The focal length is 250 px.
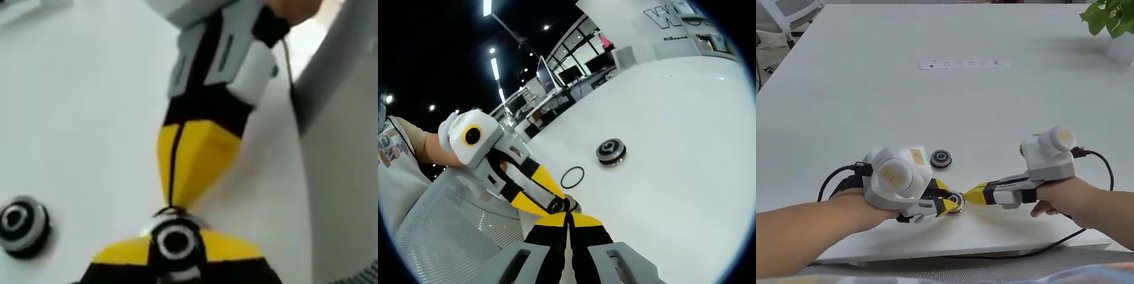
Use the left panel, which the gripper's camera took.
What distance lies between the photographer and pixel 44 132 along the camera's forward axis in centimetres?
21.8

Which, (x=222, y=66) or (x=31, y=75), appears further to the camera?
(x=31, y=75)

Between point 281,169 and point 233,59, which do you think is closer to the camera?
point 233,59

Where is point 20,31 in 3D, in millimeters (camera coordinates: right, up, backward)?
(-430, 274, -504)

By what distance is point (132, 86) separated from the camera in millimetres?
266

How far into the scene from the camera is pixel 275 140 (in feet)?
0.65

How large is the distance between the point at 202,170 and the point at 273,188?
61 millimetres

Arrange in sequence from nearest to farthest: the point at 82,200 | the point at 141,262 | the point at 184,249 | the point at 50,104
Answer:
the point at 141,262 → the point at 184,249 → the point at 82,200 → the point at 50,104

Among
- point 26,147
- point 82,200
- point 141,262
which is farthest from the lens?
point 26,147

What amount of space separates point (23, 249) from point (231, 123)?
0.14 m

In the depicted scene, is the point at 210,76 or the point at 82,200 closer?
the point at 210,76

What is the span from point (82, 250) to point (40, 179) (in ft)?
0.25

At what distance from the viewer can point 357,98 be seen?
1.59 meters

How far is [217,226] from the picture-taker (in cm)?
15.1

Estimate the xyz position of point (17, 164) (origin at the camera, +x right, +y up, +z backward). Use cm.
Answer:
(-15.1, -2.3, -19.0)

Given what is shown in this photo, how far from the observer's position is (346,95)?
1618 mm

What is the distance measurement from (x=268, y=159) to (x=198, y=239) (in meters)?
0.09

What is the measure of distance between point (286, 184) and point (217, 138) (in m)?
0.07

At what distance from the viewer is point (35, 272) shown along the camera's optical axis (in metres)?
0.12

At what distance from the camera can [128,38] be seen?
372 mm

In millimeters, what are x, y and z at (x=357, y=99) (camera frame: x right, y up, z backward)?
(1242, 282, -1573)

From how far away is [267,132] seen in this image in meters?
0.20
